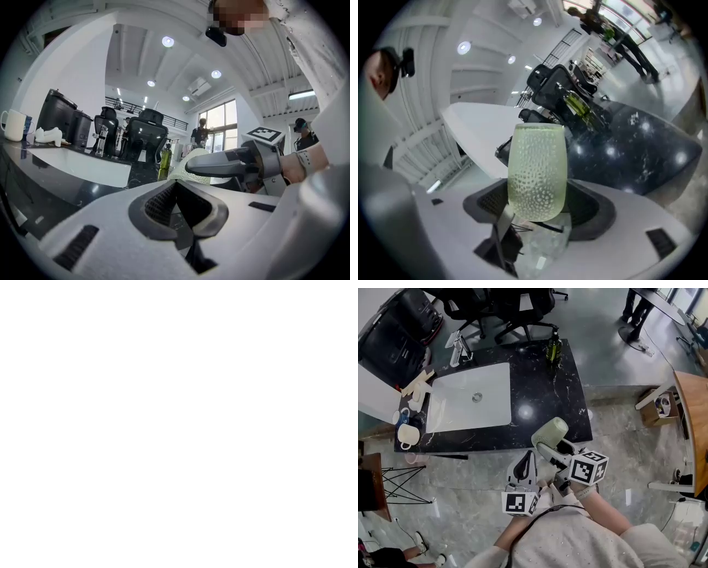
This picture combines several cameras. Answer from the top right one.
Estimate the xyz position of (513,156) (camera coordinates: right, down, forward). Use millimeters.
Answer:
(-22, 18, 81)

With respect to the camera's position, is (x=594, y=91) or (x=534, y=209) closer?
(x=534, y=209)

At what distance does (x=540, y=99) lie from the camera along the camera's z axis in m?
0.885

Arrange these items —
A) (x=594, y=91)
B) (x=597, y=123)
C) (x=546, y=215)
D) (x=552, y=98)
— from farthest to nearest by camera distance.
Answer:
(x=594, y=91) > (x=552, y=98) > (x=597, y=123) > (x=546, y=215)

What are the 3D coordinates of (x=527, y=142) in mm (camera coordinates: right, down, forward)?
(-7, 3, 77)

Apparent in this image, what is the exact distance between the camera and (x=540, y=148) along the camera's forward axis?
0.073m

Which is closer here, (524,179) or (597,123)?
(524,179)

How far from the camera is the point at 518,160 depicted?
0.254 ft

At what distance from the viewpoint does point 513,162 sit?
7.9 cm

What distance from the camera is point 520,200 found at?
0.074 m

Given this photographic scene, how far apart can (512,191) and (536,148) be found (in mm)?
53

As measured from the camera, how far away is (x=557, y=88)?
2.595 feet

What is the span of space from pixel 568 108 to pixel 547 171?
3.202 ft

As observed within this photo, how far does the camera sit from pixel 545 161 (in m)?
0.072

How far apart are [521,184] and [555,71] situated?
3.149ft

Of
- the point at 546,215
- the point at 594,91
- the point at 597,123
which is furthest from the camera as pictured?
the point at 594,91

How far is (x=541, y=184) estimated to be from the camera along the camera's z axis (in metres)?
0.071

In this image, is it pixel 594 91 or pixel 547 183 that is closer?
pixel 547 183

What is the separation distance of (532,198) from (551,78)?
37.23 inches

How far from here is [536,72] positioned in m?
0.702

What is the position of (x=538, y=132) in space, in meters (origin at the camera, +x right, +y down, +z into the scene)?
(0.003, -0.007, 0.077)

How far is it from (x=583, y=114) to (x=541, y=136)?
0.331 m

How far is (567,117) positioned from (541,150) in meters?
1.045
